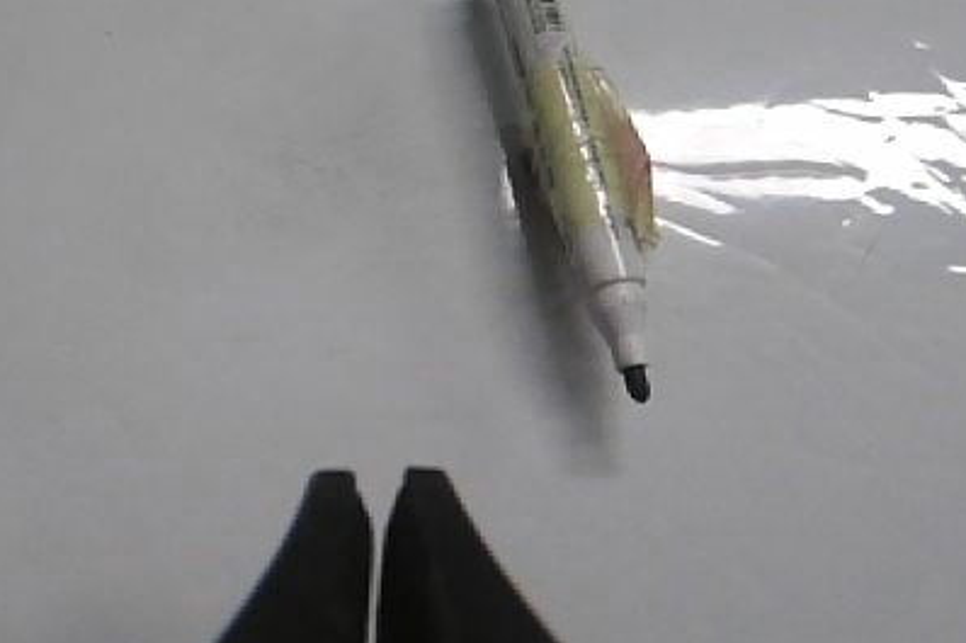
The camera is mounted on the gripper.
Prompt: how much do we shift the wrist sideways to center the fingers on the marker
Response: 5.1 cm to the right

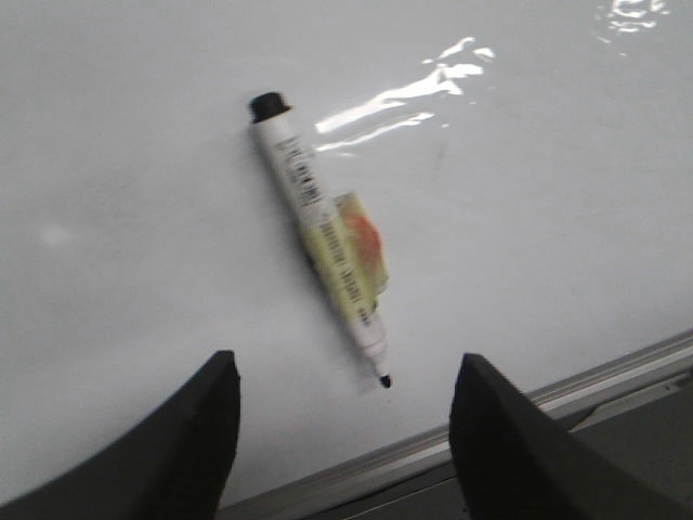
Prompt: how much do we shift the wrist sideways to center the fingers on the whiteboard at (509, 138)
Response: 7.0 cm to the right

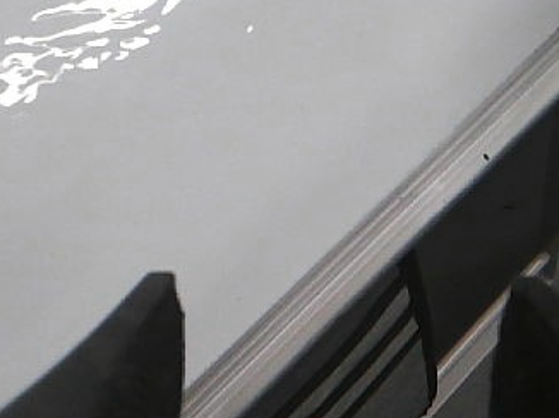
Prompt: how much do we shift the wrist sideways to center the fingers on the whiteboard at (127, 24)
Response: 6.0 cm to the left

